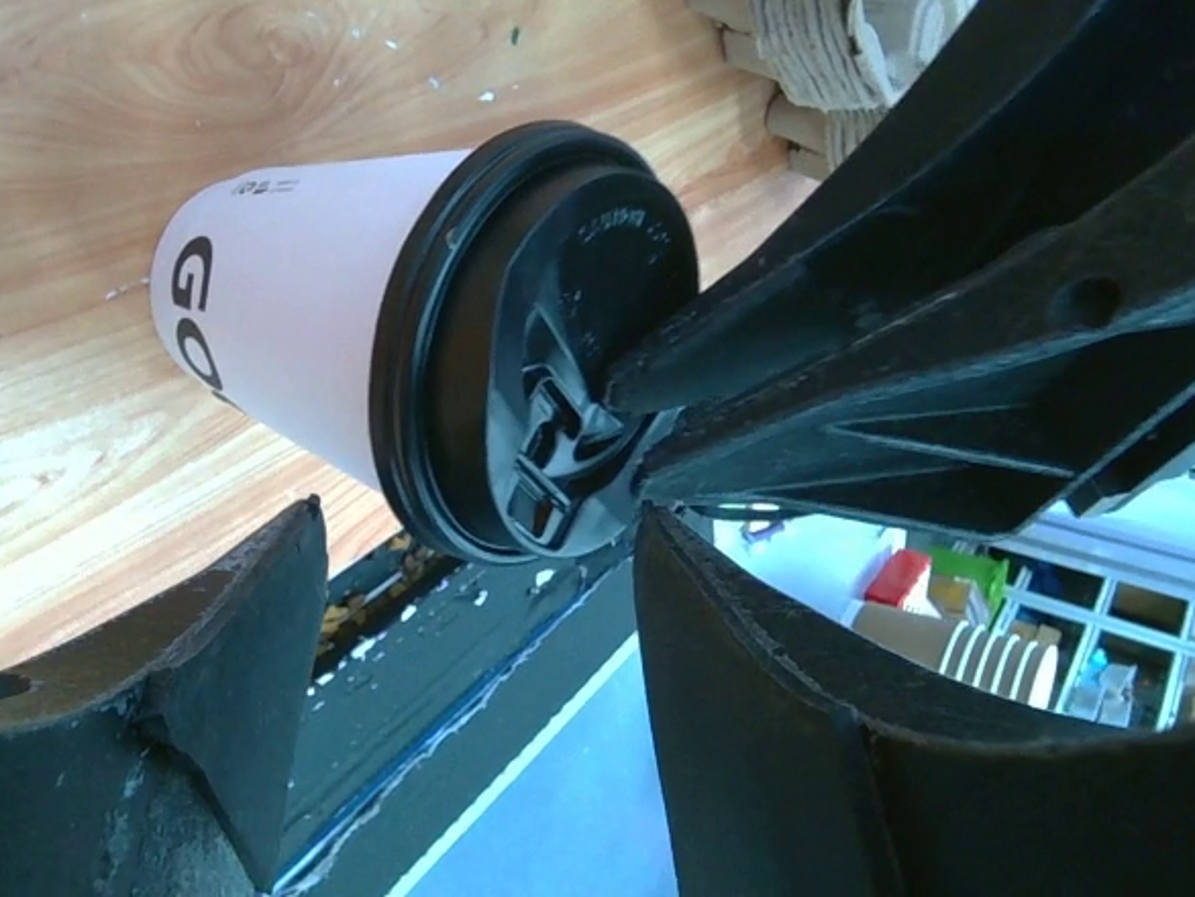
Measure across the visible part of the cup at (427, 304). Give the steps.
Physical size ~ 8.3 cm
Edges: (403, 158), (470, 558)
Size in the image = sqrt((470 - 403)**2 + (558 - 158)**2) = 406 px
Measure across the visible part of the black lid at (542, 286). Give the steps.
Physical size ~ 8.5 cm
Edges: (465, 558), (587, 128)
Size in the image = sqrt((587 - 465)**2 + (558 - 128)**2) = 447 px
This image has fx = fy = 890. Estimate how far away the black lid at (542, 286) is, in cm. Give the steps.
Distance = focal length * physical size / size in the image = 890 * 8.5 / 447 = 16.9 cm
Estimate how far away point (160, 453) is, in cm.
24.1
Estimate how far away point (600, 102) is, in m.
0.355
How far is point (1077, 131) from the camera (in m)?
0.154
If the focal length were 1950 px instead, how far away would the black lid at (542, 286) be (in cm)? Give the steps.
Distance = focal length * physical size / size in the image = 1950 * 8.5 / 447 = 37.1 cm
